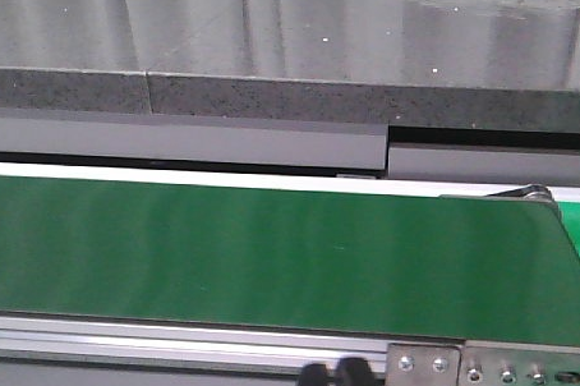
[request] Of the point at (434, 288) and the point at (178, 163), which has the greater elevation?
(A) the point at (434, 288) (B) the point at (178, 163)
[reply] (A) the point at (434, 288)
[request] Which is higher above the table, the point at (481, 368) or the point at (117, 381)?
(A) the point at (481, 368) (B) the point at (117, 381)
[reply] (A) the point at (481, 368)
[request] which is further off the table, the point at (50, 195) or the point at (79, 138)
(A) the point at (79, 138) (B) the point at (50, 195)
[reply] (B) the point at (50, 195)
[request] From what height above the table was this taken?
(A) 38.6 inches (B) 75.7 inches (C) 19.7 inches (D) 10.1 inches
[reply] (D) 10.1 inches
